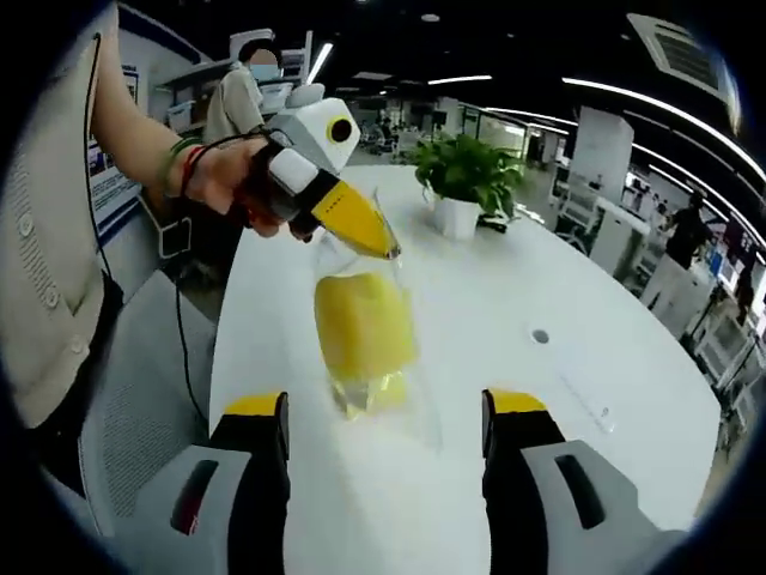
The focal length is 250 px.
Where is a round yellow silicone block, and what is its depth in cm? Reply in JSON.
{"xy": [363, 314], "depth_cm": 14.5}
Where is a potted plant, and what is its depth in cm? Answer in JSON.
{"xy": [474, 176], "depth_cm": 61.1}
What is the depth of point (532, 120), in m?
3.970
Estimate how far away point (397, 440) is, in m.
0.281
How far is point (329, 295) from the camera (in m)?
0.160
